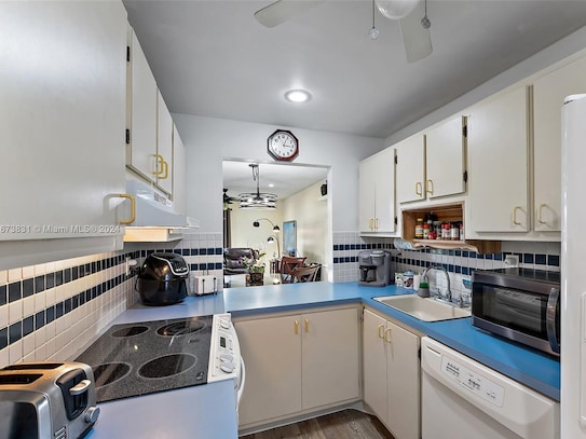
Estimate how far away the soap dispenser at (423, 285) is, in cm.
217.6
